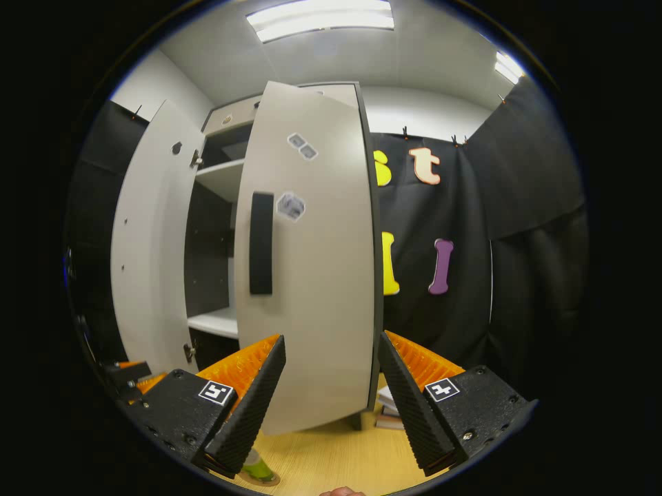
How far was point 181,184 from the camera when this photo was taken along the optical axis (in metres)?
0.431

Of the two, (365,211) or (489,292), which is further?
(489,292)

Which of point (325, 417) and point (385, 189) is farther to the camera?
point (385, 189)

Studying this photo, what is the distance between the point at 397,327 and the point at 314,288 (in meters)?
0.683

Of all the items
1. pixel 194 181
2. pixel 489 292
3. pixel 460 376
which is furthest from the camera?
pixel 489 292

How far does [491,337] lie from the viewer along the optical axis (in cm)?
73.9

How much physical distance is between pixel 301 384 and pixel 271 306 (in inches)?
7.22

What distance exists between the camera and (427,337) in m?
0.832

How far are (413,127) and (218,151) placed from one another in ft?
3.316

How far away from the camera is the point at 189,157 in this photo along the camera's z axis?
0.436 m

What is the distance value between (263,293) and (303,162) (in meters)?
0.276

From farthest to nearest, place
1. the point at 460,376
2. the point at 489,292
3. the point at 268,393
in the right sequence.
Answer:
1. the point at 489,292
2. the point at 268,393
3. the point at 460,376

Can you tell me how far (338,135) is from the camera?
0.383 metres

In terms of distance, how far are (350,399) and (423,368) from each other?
33.8 cm

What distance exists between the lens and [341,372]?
12.24 inches

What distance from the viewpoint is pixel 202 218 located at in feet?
1.829

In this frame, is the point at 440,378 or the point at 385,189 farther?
the point at 385,189

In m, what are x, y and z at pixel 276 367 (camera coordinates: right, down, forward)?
(-0.036, 0.088, 0.111)

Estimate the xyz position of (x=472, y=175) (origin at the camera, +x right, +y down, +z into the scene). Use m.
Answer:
(0.774, -0.477, 0.860)

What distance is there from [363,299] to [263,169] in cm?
32.1

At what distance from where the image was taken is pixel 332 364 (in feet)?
1.028

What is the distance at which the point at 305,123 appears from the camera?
38.2 centimetres

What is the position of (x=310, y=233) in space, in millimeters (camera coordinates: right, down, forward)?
(-33, -28, 345)
